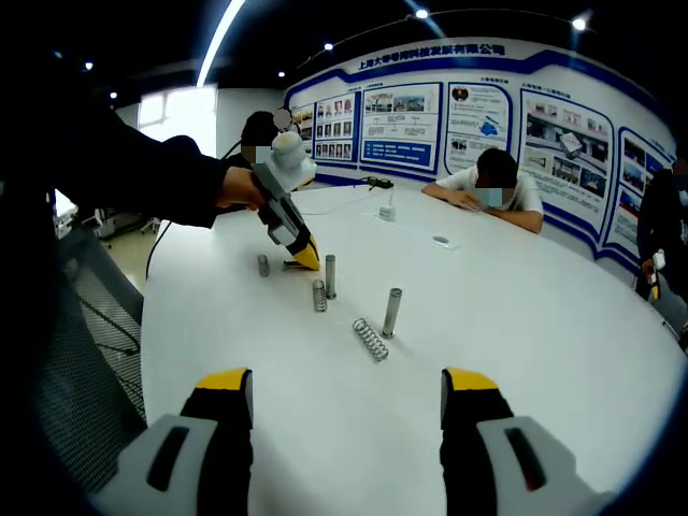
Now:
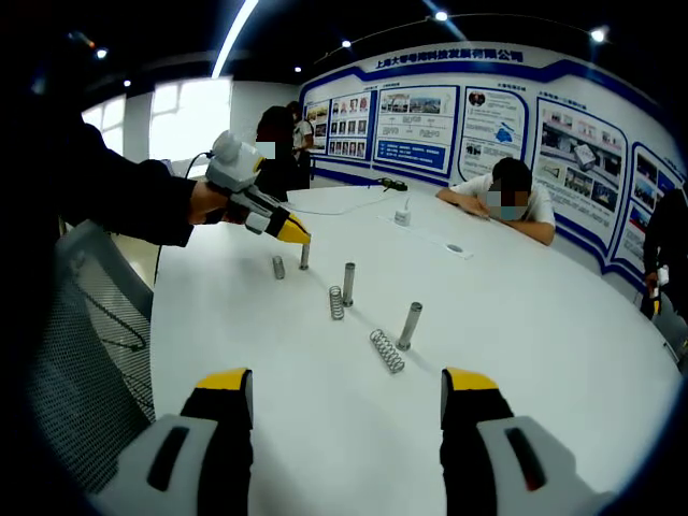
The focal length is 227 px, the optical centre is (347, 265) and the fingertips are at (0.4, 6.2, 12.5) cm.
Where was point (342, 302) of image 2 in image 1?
[325, 295]
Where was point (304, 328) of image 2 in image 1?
[289, 321]
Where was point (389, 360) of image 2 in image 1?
[373, 348]
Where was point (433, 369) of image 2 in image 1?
[417, 355]
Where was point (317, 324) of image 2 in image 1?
[302, 317]
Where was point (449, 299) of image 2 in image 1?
[434, 288]
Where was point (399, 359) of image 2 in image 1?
[383, 346]
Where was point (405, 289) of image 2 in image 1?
[389, 280]
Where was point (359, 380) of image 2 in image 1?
[343, 369]
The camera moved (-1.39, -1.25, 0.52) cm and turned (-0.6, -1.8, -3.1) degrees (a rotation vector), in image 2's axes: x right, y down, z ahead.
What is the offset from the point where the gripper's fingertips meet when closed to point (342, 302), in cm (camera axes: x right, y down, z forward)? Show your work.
Match in image 1: (325, 295)
Lens distortion: small
Without the rotation = (325, 295) rotated by (0.6, 1.8, 3.1) degrees = (331, 291)
Parallax in x = 331 - 342 = -11 px
Pixels from centre = 331 - 347 = -16 px
Depth = (focal length · move right - pixels from centre · move ahead) / parallax = (227 · (-1.39) - (-16) · 0.52) / (-11) = (-315.53 - (-8.32)) / (-11) = -307.21 / (-11) = 27.9 cm
Right of the camera = (x - centre x) · depth / focal length = (342 - 347) · 27.9 / 227 = -0.6 cm
Down from the camera = (y - centre y) · depth / focal length = (302 - 265) · 27.9 / 227 = 4.5 cm
From the fingertips = (right, down, depth) - fingertips = (-0.6, 4.5, 27.9) - (0.4, 6.2, 12.5) = (-1.0, -1.7, 15.4) cm
Would closing now pinch that exact spot? no
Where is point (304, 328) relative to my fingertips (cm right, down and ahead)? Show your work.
Match in image 1: (289, 321)
Lens distortion: small
Without the rotation = (289, 321) rotated by (0.6, 1.8, 3.1) degrees = (294, 315)
Parallax in y = 315 - 328 = -13 px
Pixels from centre = 315 - 265 = 50 px
Depth = (focal length · move down - pixels from centre · move ahead) / parallax = (227 · (-1.25) - 50 · 0.52) / (-13) = (-283.75 - 26) / (-13) = -309.75 / (-13) = 23.8 cm
Right of the camera ≈ -4.7 cm
Down from the camera ≈ 6.9 cm
From the fingertips = (right, down, depth) - fingertips = (-4.7, 6.9, 23.8) - (0.4, 6.2, 12.5) = (-5.1, 0.7, 11.3) cm
Would closing now pinch that exact spot? no
